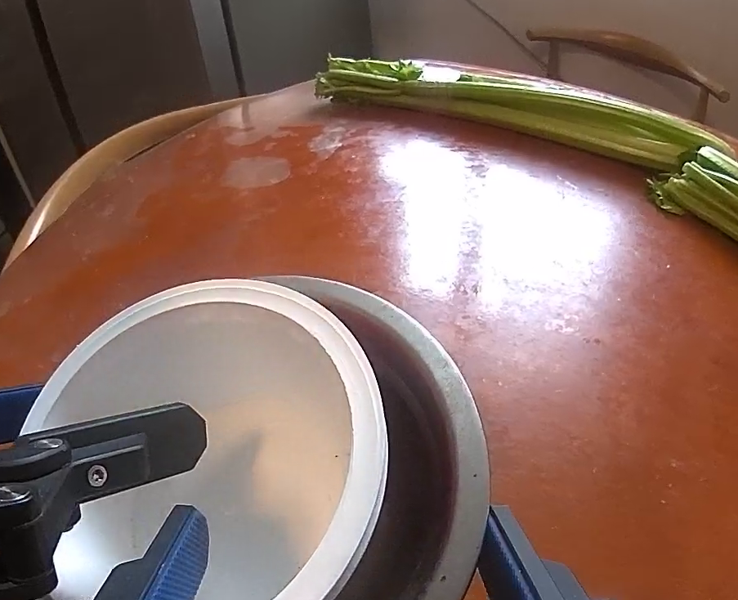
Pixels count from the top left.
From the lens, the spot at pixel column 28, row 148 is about 1.173 m away.
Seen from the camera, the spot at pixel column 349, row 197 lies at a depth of 0.368 m.
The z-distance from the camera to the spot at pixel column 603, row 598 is 0.153 m.
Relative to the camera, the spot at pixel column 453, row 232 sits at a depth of 0.327 m.
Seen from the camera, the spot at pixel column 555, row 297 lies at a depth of 0.278 m.
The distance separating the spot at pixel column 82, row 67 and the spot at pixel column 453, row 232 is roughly 0.978 m.
